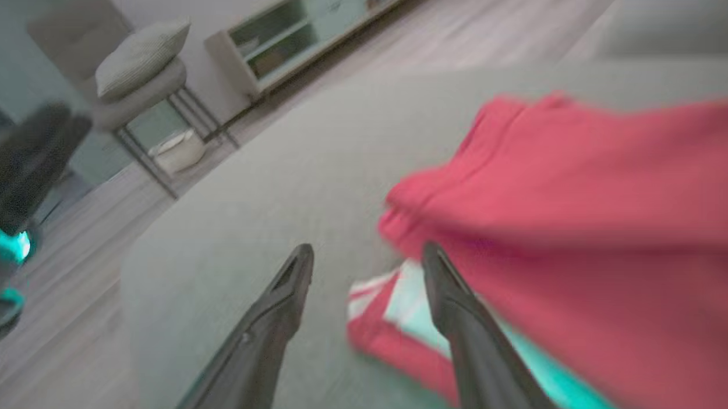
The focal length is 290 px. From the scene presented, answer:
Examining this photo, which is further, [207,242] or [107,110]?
[107,110]

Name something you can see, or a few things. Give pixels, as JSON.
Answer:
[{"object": "garment", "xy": [572, 188]}]

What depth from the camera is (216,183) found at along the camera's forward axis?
422 mm

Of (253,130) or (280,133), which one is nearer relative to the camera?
(280,133)

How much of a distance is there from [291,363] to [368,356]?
0.051m

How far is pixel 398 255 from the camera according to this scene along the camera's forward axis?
17.7 centimetres

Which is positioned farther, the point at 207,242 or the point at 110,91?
the point at 110,91

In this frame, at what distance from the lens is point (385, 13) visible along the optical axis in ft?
8.803

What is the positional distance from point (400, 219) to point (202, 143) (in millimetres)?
2030

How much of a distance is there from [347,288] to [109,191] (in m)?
2.774

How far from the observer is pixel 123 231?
154.7 centimetres

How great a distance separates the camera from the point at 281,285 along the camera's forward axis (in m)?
0.085

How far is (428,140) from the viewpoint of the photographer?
25.7 centimetres

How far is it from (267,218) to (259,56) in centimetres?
187.6

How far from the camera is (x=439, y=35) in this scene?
1.677 meters

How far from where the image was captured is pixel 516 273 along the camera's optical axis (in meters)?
0.117

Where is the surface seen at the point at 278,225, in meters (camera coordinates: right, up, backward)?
(-0.078, -0.019, -0.261)

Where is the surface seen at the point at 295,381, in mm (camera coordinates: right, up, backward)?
(-38, -99, -152)
